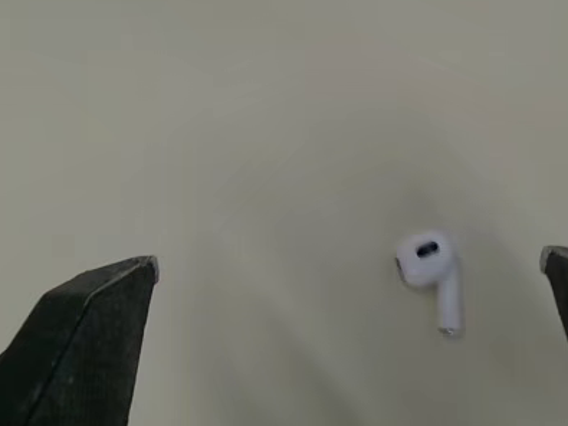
Query: What is the distance between the camera and point x=456, y=249?
(1) 0.288 m (2) 0.159 m
Result: (2)
Query: What is the distance between the camera and point x=353, y=285?
(1) 0.157 m (2) 0.084 m (3) 0.045 m
Result: (1)
Query: What is the distance between the camera and point x=294, y=340?
(1) 0.070 m (2) 0.032 m (3) 0.153 m (4) 0.334 m
Result: (3)
Query: What is the distance between the camera and point x=9, y=361?
(1) 0.065 m (2) 0.106 m
Result: (1)
Query: What is the distance between the camera and point x=130, y=300?
(1) 0.136 m (2) 0.089 m
Result: (2)
Query: What is the distance between the camera and point x=281, y=301?
(1) 0.675 m (2) 0.323 m (3) 0.155 m
Result: (3)
